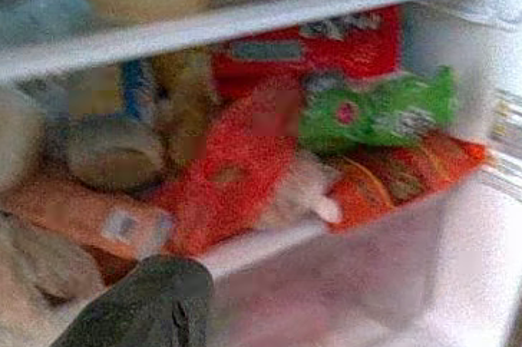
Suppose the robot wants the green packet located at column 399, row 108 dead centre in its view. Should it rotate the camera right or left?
right
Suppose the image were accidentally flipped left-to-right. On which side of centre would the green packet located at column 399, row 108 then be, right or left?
left
